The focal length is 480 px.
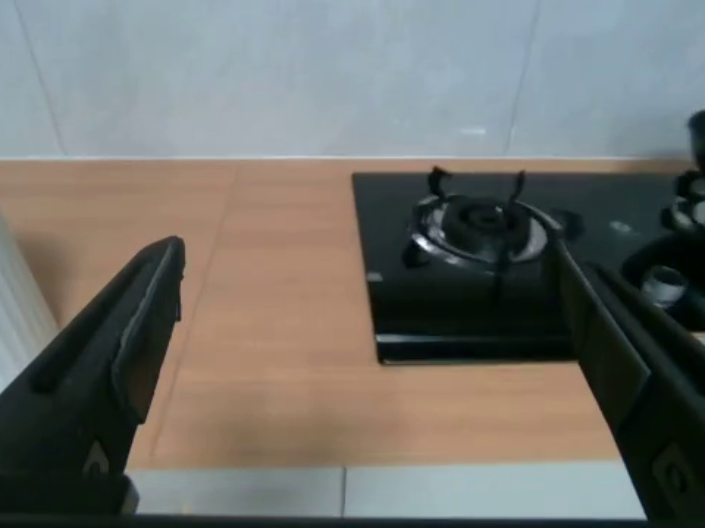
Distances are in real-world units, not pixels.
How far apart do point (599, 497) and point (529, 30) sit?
0.665 metres

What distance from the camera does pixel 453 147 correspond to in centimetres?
86.9

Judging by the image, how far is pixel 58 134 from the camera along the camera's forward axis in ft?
2.596

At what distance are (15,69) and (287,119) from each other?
430 millimetres

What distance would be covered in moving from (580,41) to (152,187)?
0.716m

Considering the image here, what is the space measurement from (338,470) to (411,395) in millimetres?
101

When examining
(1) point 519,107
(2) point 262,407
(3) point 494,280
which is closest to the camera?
(2) point 262,407

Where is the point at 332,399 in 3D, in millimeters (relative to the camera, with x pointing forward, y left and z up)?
(441, 19, -125)

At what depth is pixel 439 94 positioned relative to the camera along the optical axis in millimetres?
810

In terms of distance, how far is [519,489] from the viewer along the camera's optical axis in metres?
0.409

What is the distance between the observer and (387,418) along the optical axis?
431 millimetres

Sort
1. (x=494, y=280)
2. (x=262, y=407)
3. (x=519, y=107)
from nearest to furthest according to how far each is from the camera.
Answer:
1. (x=262, y=407)
2. (x=494, y=280)
3. (x=519, y=107)

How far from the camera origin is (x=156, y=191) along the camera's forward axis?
0.724 m

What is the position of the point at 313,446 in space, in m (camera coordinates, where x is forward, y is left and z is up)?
(0.404, 0.033, -0.154)

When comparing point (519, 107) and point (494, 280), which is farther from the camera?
point (519, 107)

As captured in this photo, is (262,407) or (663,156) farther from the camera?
(663,156)

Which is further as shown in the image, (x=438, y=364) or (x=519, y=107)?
(x=519, y=107)

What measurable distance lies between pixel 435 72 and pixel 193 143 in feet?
1.397

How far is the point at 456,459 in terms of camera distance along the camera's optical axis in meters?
0.405

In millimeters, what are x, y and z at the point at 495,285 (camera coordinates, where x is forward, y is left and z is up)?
(582, -171, -25)

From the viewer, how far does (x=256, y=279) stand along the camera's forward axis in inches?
22.48

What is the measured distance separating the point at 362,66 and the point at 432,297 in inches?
16.54

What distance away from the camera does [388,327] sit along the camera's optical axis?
51.7 centimetres
